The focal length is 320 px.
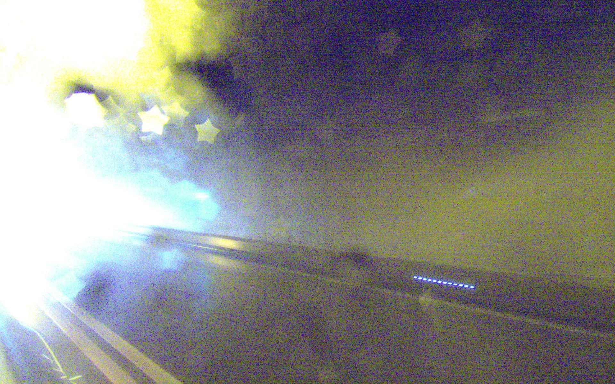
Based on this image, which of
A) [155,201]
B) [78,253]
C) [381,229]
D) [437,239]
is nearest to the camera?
[437,239]

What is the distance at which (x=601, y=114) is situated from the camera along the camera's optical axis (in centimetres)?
460

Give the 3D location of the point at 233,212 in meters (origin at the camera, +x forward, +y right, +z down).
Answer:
(10.28, -2.23, 0.69)

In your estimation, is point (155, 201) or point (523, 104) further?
point (155, 201)

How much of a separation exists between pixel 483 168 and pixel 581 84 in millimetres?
1737

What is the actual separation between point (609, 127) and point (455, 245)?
272cm

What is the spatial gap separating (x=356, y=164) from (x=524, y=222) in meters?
3.38

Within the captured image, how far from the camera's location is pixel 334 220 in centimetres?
766

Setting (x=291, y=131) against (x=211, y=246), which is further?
(x=211, y=246)

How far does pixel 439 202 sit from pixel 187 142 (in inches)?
367

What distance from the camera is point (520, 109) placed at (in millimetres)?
5205

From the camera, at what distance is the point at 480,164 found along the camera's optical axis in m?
5.62

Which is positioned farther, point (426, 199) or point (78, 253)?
point (78, 253)

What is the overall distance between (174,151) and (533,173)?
38.4 feet

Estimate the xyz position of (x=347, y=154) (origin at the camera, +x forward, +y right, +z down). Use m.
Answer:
(7.47, 1.04, -0.83)

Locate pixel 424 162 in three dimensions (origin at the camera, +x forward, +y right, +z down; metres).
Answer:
(6.28, 2.39, -0.55)

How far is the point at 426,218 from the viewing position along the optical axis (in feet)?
20.3

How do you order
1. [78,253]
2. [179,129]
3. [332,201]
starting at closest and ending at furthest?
1. [332,201]
2. [78,253]
3. [179,129]

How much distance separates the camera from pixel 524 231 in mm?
5132

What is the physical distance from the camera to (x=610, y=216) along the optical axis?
4508 mm

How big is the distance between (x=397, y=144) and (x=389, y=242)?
1.99 metres

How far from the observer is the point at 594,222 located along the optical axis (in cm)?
462

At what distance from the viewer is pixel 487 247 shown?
5.42m
